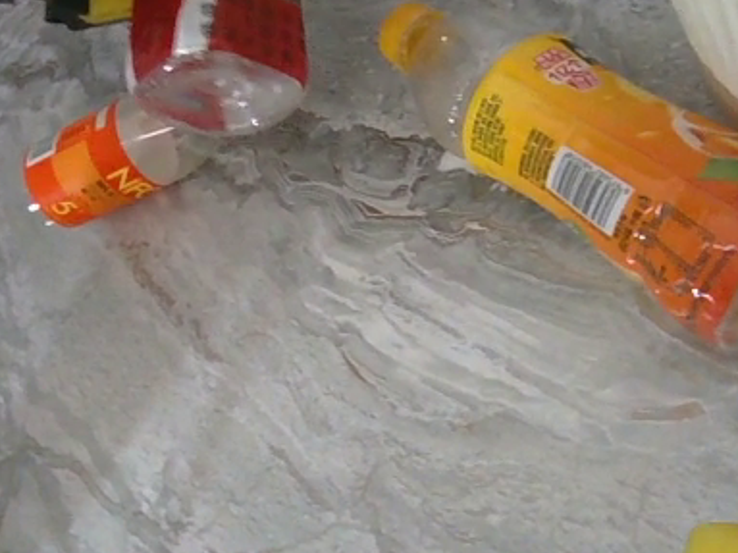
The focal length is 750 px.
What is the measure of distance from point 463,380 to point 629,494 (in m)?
0.08

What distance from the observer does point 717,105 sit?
0.30 m

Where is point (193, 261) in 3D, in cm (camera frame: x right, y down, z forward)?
(-10.2, -0.9, 43.2)

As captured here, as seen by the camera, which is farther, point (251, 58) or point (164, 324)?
point (164, 324)

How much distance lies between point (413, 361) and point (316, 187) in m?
0.12

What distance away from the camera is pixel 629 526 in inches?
11.07

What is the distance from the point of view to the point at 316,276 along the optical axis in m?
0.39

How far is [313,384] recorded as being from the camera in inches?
14.45

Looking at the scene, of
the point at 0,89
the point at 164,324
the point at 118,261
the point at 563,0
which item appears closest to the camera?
the point at 563,0

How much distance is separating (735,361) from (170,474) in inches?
10.77

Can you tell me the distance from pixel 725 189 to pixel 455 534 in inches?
6.60

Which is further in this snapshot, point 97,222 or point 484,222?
point 97,222

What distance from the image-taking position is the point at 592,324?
31.0cm

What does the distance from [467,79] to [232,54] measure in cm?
9.5

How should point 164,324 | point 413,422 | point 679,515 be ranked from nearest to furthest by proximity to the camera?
point 679,515 → point 413,422 → point 164,324

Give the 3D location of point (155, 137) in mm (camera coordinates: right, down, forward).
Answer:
(-118, -76, 406)

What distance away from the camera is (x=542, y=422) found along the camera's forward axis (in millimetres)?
308

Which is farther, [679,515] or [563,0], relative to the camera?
[563,0]

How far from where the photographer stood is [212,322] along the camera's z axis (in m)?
0.41

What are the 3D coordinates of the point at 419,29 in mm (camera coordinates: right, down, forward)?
(22, -112, 346)

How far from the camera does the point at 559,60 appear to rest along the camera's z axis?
288 mm

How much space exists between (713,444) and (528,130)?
0.429ft

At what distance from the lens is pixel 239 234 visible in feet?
1.38
